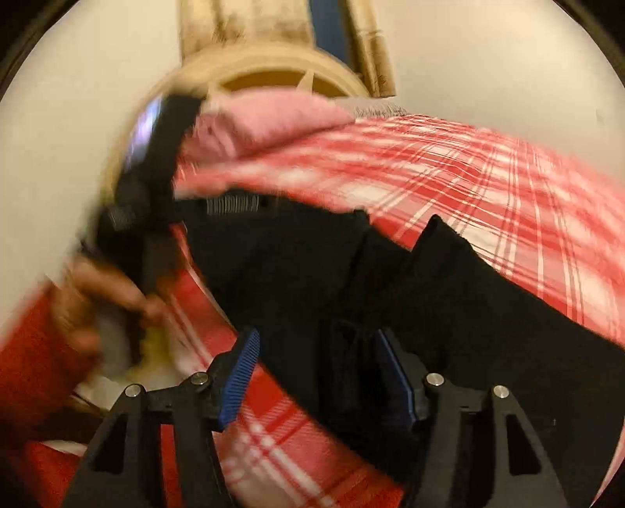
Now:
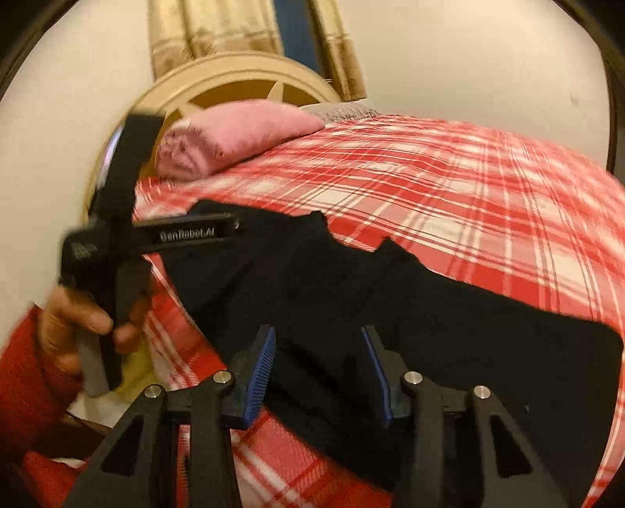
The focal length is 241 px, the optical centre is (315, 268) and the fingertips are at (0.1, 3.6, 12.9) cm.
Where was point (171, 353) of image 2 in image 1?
[189, 332]
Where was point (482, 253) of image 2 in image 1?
[517, 266]
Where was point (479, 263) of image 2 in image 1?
[515, 277]
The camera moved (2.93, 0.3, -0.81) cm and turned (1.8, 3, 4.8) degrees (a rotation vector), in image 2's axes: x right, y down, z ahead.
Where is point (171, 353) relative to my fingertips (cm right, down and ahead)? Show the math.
In image 1: (189, 332)
Lens distortion: too large to triangulate
Depth by eye ≈ 20.8 cm
Right of the camera ≈ -15.0 cm
Down from the camera ≈ 8.9 cm
From the fingertips = (right, down, depth) - fingertips = (-15.0, 8.9, 20.8) - (0.1, 3.6, 12.9) = (-15.1, 5.3, 7.9) cm
If I closed now, would that point be between the fingertips? no
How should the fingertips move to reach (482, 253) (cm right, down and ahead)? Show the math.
In image 1: (517, 266)
Lens distortion: too large to triangulate
Depth by eye ≈ 21.1 cm
Right of the camera ≈ 17.9 cm
Down from the camera ≈ -1.7 cm
From the fingertips = (right, down, depth) - fingertips = (17.9, -1.7, 21.1) - (0.1, 3.6, 12.9) = (17.8, -5.3, 8.2) cm
If I closed now, would that point be between the fingertips? no
